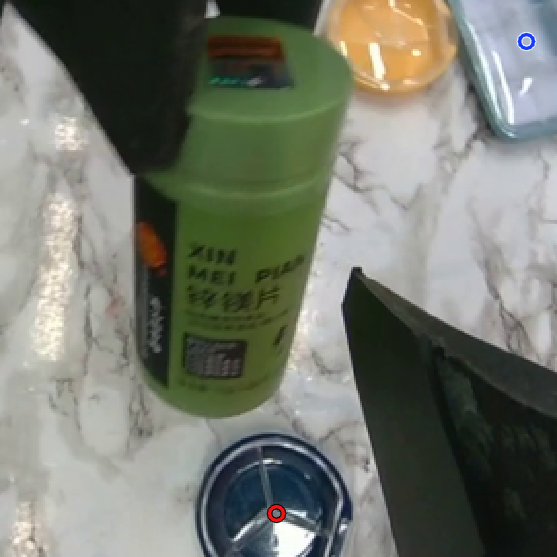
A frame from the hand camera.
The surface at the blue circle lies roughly 13 inches from the fingertips.
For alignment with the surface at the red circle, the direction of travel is right.
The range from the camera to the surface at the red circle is 12 inches.
